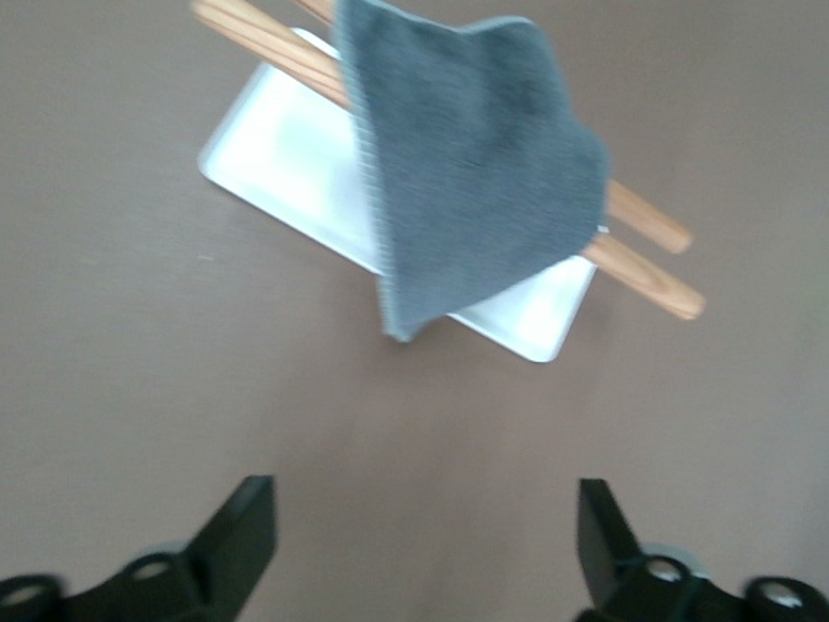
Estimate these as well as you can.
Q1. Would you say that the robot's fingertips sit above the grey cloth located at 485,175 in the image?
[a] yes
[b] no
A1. [b] no

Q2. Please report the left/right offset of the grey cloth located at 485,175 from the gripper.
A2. Right by 1.9 cm.

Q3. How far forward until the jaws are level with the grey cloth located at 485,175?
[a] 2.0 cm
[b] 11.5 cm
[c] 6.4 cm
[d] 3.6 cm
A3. [c] 6.4 cm

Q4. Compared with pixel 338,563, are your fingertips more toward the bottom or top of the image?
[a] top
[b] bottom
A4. [a] top

